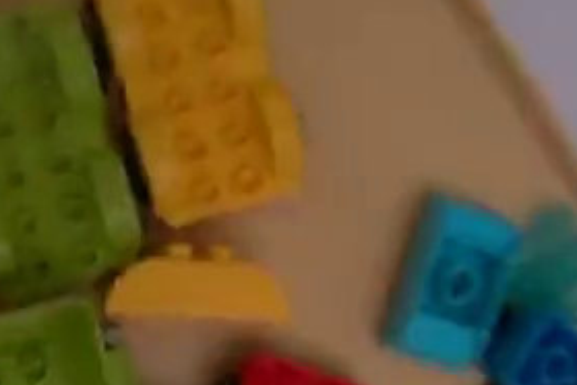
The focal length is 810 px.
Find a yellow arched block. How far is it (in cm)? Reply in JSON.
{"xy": [199, 290], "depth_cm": 27.4}
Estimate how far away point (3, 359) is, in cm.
26.3
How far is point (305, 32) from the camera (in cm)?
30.6
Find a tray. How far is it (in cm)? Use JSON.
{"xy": [408, 50], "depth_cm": 31.2}
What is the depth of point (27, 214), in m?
0.27
